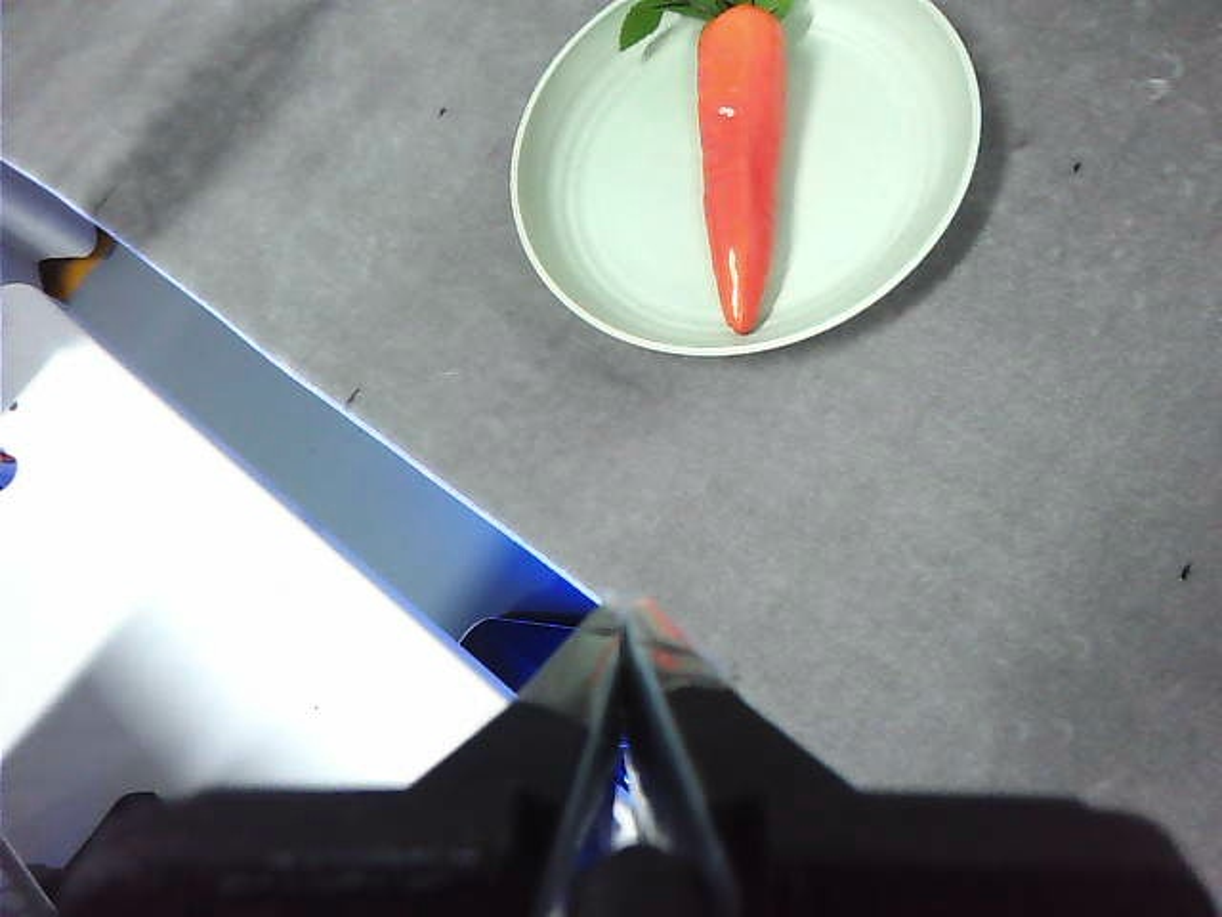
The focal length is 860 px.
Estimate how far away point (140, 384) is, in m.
0.451
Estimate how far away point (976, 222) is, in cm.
35.2
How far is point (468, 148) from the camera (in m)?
0.431
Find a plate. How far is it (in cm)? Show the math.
Position in the image: (879, 172)
Endpoints: (510, 178), (970, 178)
Span in pixels = 970 - 510 = 460 px
True span ~ 19.4 cm
Distance from the camera = focal length * true span / span in pixels = 860 * 19.4 / 460 = 36.3 cm
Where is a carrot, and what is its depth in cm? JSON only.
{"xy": [743, 157], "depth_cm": 35.2}
